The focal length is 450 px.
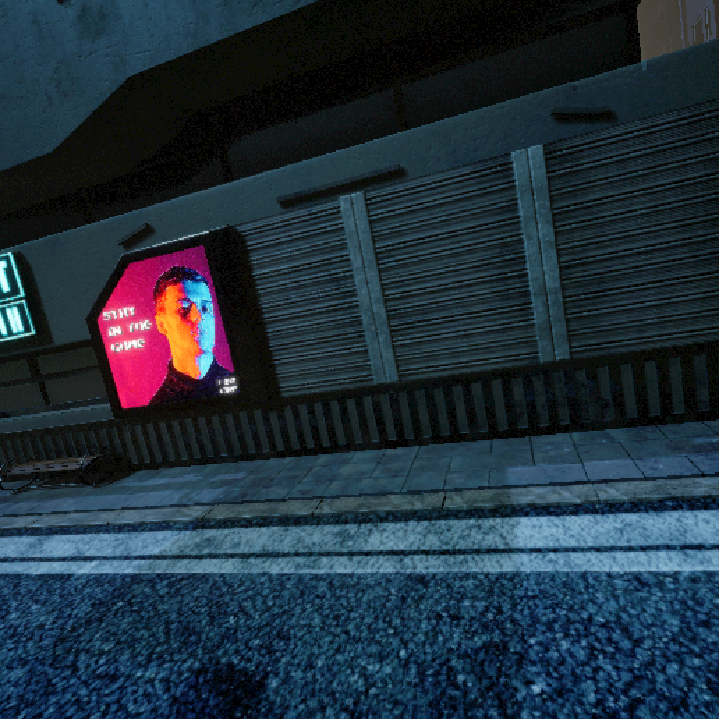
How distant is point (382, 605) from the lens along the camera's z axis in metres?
2.84

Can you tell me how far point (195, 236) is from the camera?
561cm

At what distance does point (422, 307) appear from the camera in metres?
4.98

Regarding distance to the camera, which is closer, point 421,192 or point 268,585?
point 268,585

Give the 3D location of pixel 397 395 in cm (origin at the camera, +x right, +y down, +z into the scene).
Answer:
(47, 42, 528)

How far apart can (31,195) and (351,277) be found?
6129 mm

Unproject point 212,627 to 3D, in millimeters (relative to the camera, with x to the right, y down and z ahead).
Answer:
(-960, 1763, 2991)

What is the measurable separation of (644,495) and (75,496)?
6612mm

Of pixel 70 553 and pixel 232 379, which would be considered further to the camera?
pixel 232 379

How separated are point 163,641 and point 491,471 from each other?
294 cm

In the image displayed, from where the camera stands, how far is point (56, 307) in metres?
6.63

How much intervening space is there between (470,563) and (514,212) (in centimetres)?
337

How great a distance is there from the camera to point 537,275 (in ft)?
15.0

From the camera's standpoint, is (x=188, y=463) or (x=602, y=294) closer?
(x=602, y=294)

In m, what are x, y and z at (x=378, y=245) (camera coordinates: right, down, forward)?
(0.22, -1.28, 5.00)

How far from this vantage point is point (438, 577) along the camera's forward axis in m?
2.98

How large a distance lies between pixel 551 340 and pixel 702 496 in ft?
6.42

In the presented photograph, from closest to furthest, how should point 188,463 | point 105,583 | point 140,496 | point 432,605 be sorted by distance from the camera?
1. point 432,605
2. point 105,583
3. point 140,496
4. point 188,463

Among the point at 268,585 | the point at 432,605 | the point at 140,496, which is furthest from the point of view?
the point at 140,496

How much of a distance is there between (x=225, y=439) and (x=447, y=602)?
4.17 metres

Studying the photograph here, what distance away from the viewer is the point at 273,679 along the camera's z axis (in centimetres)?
246

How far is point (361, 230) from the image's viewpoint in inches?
198

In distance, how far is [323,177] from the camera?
509 centimetres
